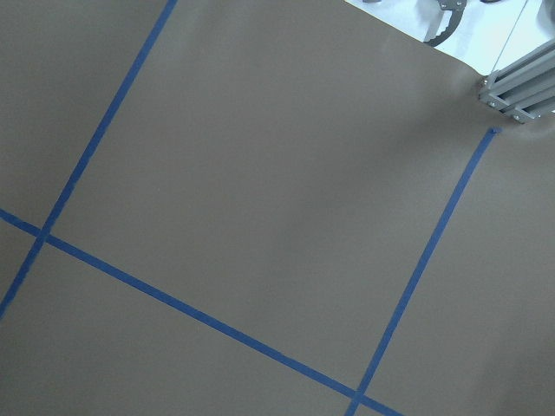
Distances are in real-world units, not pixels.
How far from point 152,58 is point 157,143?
0.094m

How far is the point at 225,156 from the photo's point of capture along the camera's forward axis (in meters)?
0.447

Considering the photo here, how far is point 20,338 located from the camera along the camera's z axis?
427 millimetres

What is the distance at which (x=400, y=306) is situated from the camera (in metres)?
0.459

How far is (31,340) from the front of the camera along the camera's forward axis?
0.428m

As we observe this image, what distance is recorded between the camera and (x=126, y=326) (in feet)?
1.429

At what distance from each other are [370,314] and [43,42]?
46.7 cm

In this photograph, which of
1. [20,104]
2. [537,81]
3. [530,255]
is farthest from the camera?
[530,255]

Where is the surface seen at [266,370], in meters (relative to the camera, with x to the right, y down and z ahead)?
(-0.013, 0.177, 0.446)

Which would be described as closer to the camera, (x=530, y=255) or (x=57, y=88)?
(x=57, y=88)

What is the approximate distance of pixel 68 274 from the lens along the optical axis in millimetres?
432

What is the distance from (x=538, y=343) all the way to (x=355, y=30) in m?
0.422

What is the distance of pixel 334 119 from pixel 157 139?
198mm

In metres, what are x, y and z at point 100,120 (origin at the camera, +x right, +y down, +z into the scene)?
(-0.193, -0.097, 0.438)

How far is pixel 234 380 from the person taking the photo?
443 mm

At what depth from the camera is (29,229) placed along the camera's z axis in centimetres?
43.0

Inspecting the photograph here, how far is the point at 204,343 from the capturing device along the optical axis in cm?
44.2

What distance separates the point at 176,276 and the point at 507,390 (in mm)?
403

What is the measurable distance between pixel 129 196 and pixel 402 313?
332 millimetres

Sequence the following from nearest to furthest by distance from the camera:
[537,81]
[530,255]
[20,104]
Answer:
1. [537,81]
2. [20,104]
3. [530,255]

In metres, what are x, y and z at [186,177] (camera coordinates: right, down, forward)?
(-0.100, -0.037, 0.444)
